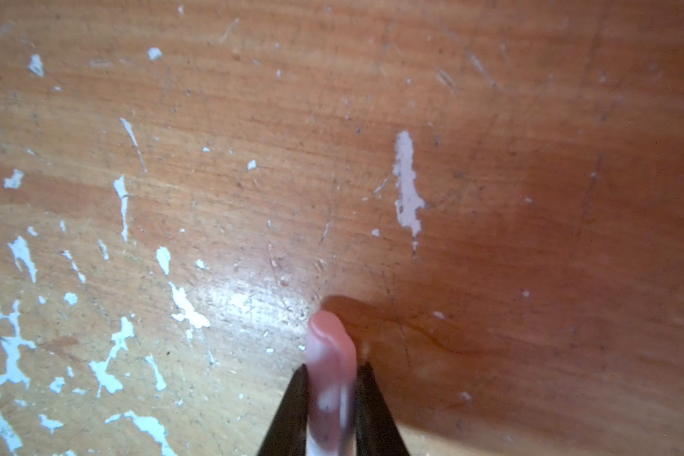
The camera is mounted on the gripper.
How much distance separates the camera from the pale pink pen cap at x=331, y=348? Measure in cm.
Roughly 9.2 cm from the viewpoint.
does the gripper's pointing line pass within 3 cm of the pale pink pen cap at x=331, y=348
Return a boolean.
True
